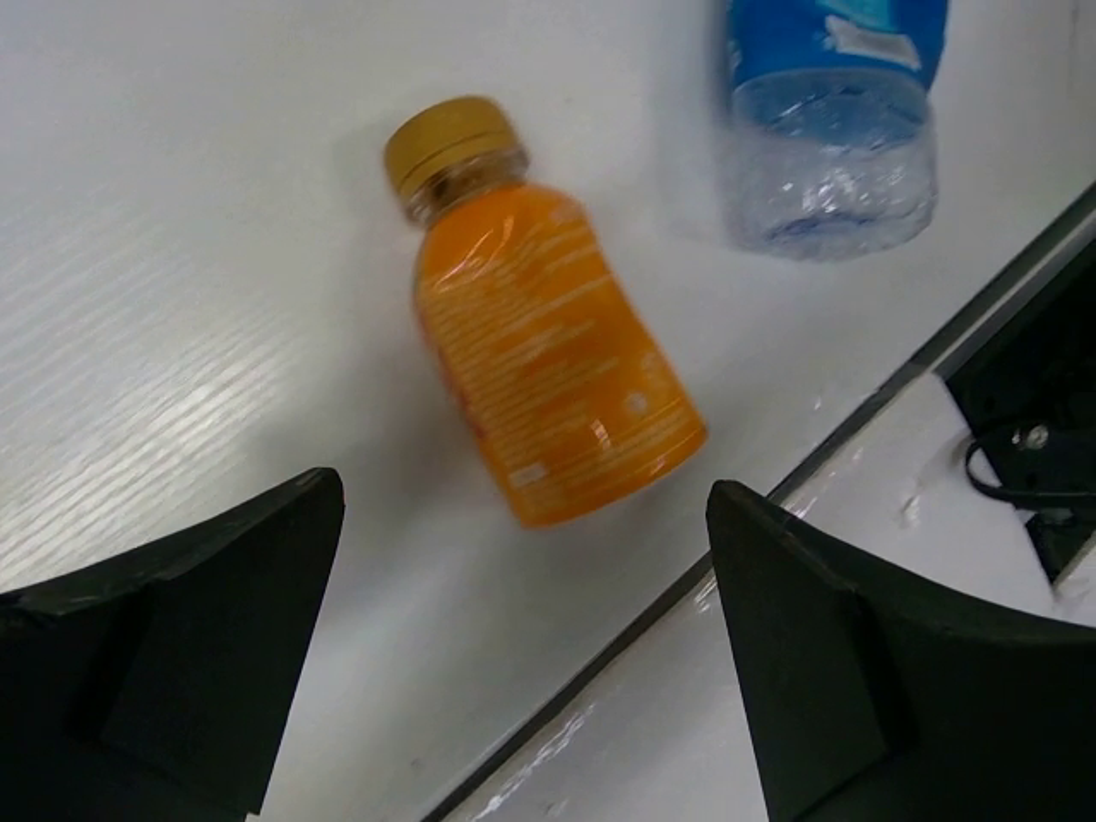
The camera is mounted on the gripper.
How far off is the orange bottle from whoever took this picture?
Roughly 16.8 cm from the viewpoint.
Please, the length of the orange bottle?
I make the orange bottle about 11.4 cm.
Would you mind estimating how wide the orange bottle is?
My estimate is 5.1 cm.
